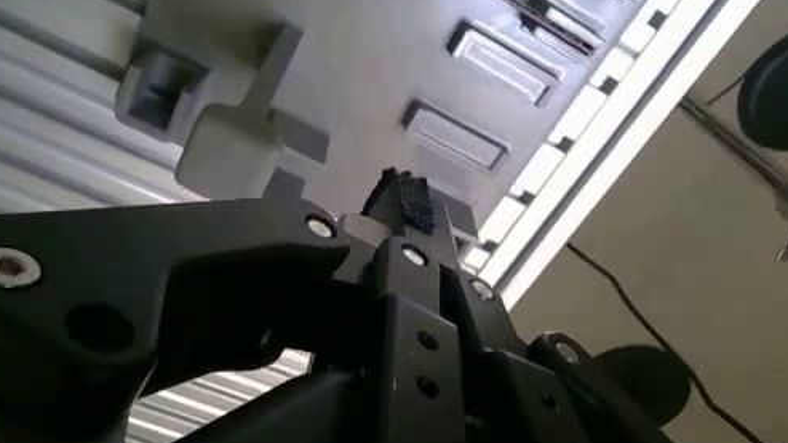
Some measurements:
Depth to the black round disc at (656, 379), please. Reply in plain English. The camera sees the black round disc at (656, 379) at a depth of 155.0 cm.
